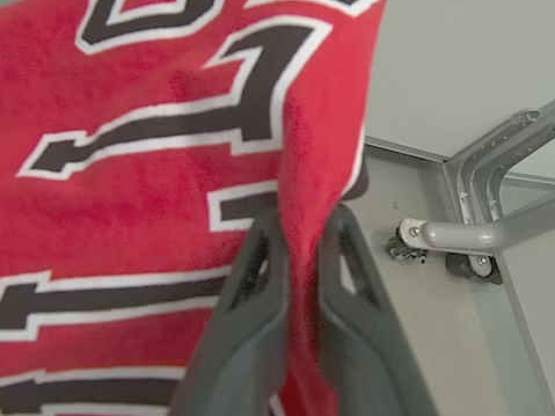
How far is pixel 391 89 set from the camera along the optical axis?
689 millimetres

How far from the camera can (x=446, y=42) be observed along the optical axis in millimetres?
612

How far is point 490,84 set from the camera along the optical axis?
26.55 inches

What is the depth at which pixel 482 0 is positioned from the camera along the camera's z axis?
0.560 meters

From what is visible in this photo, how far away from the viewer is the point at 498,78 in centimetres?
66.6
